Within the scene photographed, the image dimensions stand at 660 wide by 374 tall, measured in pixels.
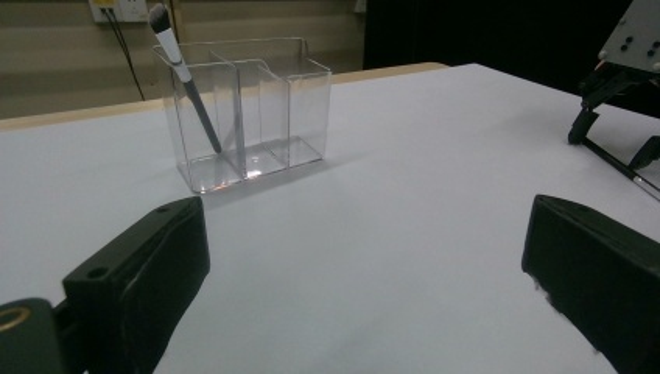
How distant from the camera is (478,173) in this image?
332mm

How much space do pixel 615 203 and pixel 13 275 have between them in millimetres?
461

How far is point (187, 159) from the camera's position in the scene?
0.825ft

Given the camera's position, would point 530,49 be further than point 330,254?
Yes

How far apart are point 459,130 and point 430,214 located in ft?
0.620

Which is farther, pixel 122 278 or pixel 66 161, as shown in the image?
pixel 66 161

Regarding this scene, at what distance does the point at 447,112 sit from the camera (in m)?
0.459

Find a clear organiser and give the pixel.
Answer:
(245, 109)

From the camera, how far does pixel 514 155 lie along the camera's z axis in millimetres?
371

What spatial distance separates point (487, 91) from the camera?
552 mm

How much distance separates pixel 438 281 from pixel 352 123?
239 millimetres

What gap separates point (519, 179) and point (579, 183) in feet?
0.208

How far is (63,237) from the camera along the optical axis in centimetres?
22.3

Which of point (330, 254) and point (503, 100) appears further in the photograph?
point (503, 100)

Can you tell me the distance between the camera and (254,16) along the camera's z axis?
58.74 inches

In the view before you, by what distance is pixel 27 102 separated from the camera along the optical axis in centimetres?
115.0

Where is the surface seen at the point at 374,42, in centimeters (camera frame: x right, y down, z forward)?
(18.9, -62.6, 146.5)

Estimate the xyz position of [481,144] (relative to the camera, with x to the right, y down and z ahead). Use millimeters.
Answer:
(174, -49, 388)
